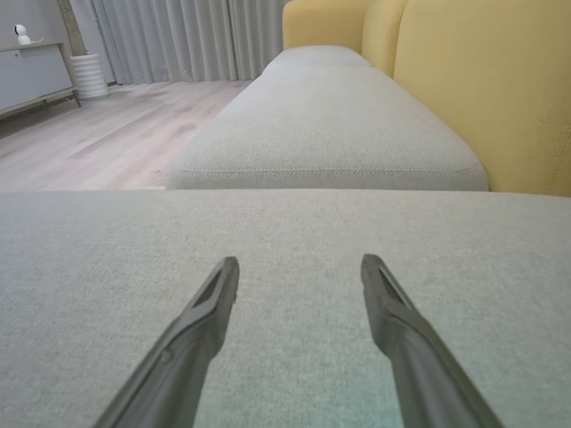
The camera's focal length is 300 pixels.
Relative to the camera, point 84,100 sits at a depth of 282.2 centimetres.
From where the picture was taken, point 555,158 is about 40.8 centimetres away.
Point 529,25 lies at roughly 44.6 centimetres from the camera.
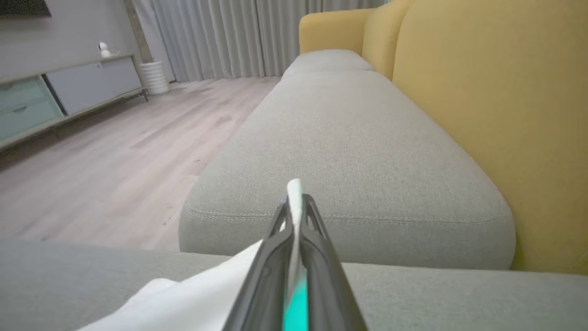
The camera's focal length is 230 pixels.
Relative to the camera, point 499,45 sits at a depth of 40.1 centimetres.
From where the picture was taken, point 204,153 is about 128.5 centimetres away.
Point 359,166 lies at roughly 39.2 centimetres from the camera.
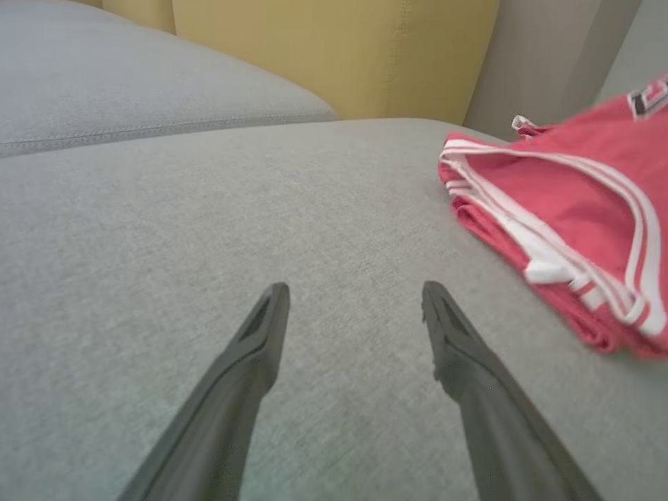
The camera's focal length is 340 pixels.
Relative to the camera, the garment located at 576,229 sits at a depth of 19.4 centimetres.
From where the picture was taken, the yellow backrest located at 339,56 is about 66.7 centimetres away.
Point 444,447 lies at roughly 11.6 centimetres from the camera.
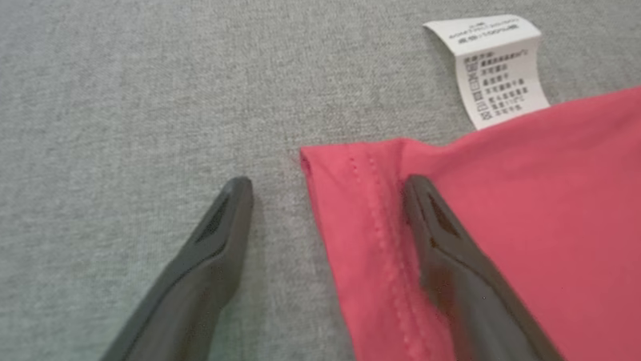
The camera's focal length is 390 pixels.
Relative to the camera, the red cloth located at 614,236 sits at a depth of 9.6 centimetres.
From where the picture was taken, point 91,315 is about 9.2 centimetres away.
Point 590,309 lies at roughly 8.8 centimetres from the camera.
